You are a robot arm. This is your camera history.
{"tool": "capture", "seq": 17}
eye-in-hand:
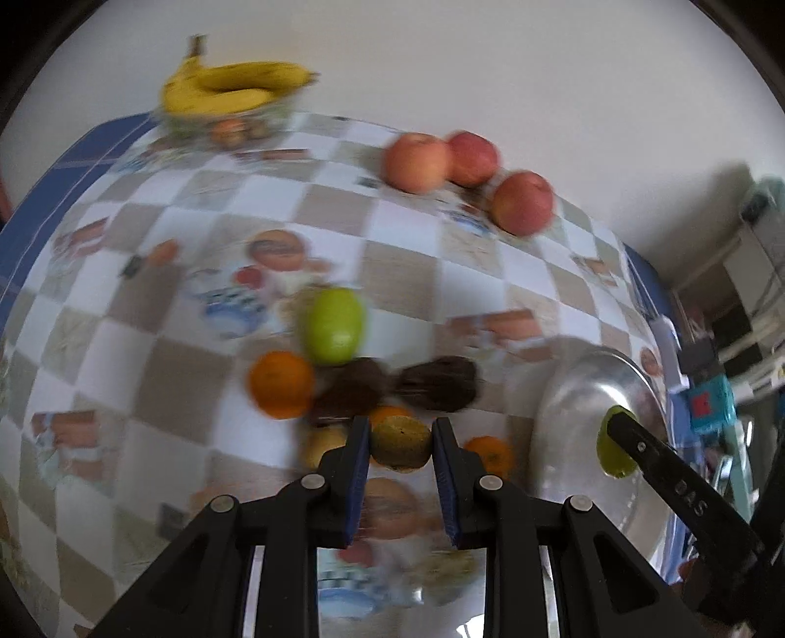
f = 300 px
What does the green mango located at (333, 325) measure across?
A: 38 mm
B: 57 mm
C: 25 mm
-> A
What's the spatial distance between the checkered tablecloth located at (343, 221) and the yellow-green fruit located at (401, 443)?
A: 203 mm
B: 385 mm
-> A
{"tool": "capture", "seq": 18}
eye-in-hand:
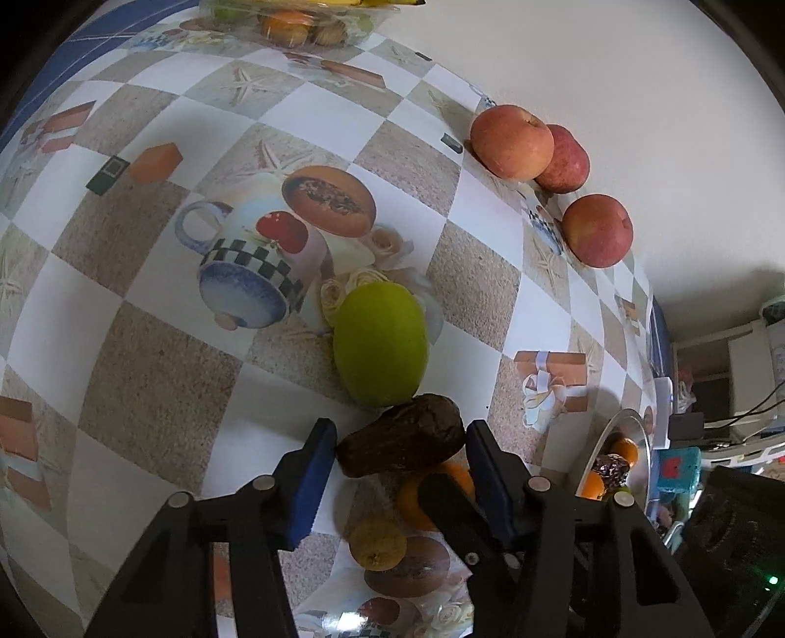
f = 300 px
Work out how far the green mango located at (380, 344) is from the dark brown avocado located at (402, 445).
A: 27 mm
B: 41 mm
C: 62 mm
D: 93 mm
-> B
